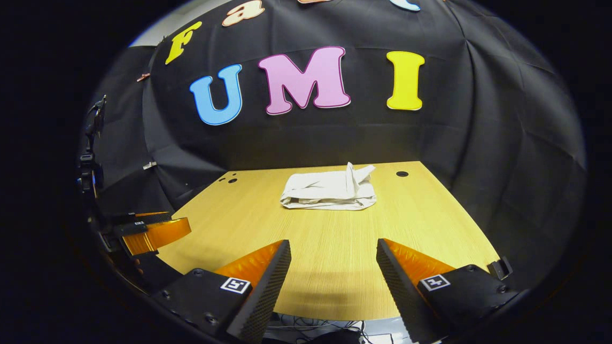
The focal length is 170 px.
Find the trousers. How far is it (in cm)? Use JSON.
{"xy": [331, 190], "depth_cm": 57.3}
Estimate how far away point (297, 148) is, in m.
0.805
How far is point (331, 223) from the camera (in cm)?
48.9
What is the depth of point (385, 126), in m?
0.720
